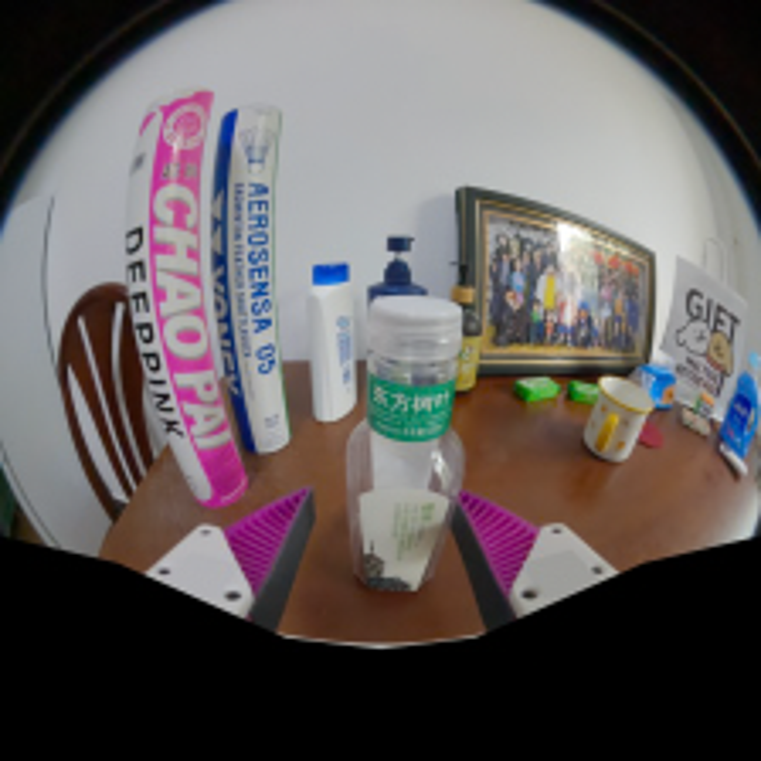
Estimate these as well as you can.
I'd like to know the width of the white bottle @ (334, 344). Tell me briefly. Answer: About 0.051m across.
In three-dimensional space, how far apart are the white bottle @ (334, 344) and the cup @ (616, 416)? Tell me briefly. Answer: Estimated: 0.356m.
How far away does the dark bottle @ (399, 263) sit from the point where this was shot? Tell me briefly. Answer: Around 0.369m.
